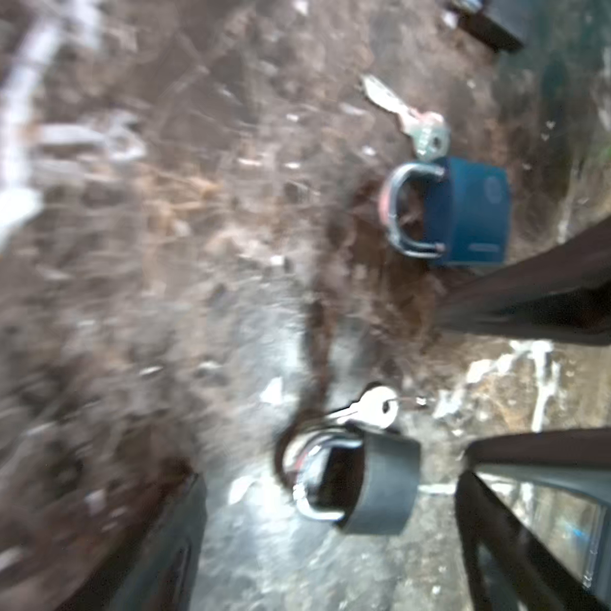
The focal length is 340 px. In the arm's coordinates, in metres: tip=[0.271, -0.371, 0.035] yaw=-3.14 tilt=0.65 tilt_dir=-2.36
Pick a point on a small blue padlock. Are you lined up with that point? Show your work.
Small blue padlock: pixel (467, 196)
Where the gripper would land if it went straight down: (293, 459)
Gap right in the image ≈ 0.063 m
Gap up in the image ≈ 0.084 m
Image right, in the arm's axes = (cos(yaw), sin(yaw)) = (cos(-3.14), sin(-3.14)) = (-1.000, -0.002)
Image up, in the arm's axes = (-sin(yaw), cos(yaw)) = (0.002, -1.000)
Move = gap right × image right + gap up × image up = 0.063 × (-1.000, -0.002) + 0.084 × (0.002, -1.000) = (-0.063, -0.084) m
Goal = tip + move = (0.271, -0.371) + (-0.063, -0.084) = (0.208, -0.455) m
Length of the move = √((-0.063)² + (-0.084)²) = 0.105 m
Lined up (within 0.02 m)? 0.105 ≥ 0.02, so no
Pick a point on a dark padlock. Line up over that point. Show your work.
Dark padlock: pixel (369, 487)
Where the gripper would land if it went straight down: (293, 459)
Gap right in the image ≈ 0.022 m
Gap up in the image ≈ -0.009 m
Image right, in the arm's axes = (cos(yaw), sin(yaw)) = (cos(-3.14), sin(-3.14)) = (-1.000, -0.002)
Image up, in the arm's axes = (-sin(yaw), cos(yaw)) = (0.002, -1.000)
Move = gap right × image right + gap up × image up = 0.022 × (-1.000, -0.002) + (-0.009) × (0.002, -1.000) = (-0.022, 0.009) m
Goal = tip + move = (0.271, -0.371) + (-0.022, 0.009) = (0.249, -0.362) m
Length of the move = √((-0.022)² + 0.009²) = 0.024 m
Lined up already (within 0.02 m)? 0.024 ≥ 0.02, so no
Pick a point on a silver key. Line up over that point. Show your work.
Silver key: pixel (423, 126)
Where the gripper would land if it went straight down: (293, 459)
Gap right in the image ≈ 0.053 m
Gap up in the image ≈ 0.110 m
Image right, in the arm's axes = (cos(yaw), sin(yaw)) = (cos(-3.14), sin(-3.14)) = (-1.000, -0.002)
Image up, in the arm's axes = (-sin(yaw), cos(yaw)) = (0.002, -1.000)
Move = gap right × image right + gap up × image up = 0.053 × (-1.000, -0.002) + 0.110 × (0.002, -1.000) = (-0.053, -0.110) m
Goal = tip + move = (0.271, -0.371) + (-0.053, -0.110) = (0.218, -0.481) m
Length of the move = √((-0.053)² + (-0.110)²) = 0.122 m
Lined up already (within 0.02 m)? 0.122 ≥ 0.02, so no
